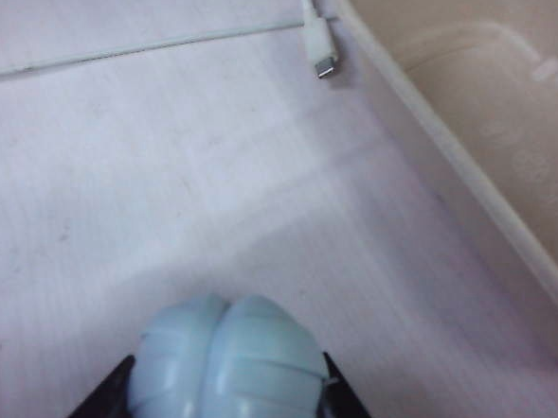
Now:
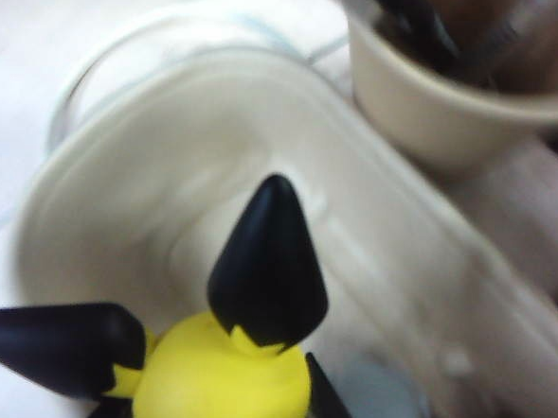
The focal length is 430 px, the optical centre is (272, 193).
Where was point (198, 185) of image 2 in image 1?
[442, 36]
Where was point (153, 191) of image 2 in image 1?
[414, 18]
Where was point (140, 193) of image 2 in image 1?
[408, 12]
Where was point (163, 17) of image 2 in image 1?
out of view
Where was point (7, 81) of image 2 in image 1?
out of view
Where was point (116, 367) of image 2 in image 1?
out of view
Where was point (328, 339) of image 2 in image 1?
out of view
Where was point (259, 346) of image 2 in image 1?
out of view
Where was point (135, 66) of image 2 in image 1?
out of view
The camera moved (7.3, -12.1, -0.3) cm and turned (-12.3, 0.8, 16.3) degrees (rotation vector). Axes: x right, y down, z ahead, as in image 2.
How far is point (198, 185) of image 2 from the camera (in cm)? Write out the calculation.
In image 1: (442, 36)
Lens distortion: small
Corrected for the turn = (442, 36) rotated by (12.3, -0.8, -16.3) degrees = (385, -125)
Disparity in y = -125 - 185 = -310 px
Pixels from centre = -125 - 193 = -318 px
Depth = (focal length · move down - pixels from centre · move ahead) / disparity = (430 · (-12.1) - (-318) · (-0.3)) / (-310) = (-5203 - 95.4) / (-310) = -5298.4 / (-310) = 17.1 cm
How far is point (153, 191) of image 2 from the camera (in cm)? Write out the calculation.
In image 1: (414, 18)
Lens distortion: small
Corrected for the turn = (414, 18) rotated by (12.3, -0.8, -16.3) degrees = (350, -138)
Disparity in y = -138 - 191 = -329 px
Pixels from centre = -138 - 193 = -331 px
Depth = (focal length · move down - pixels from centre · move ahead) / disparity = (430 · (-12.1) - (-331) · (-0.3)) / (-329) = (-5203 - 99.3) / (-329) = -5302.3 / (-329) = 16.1 cm
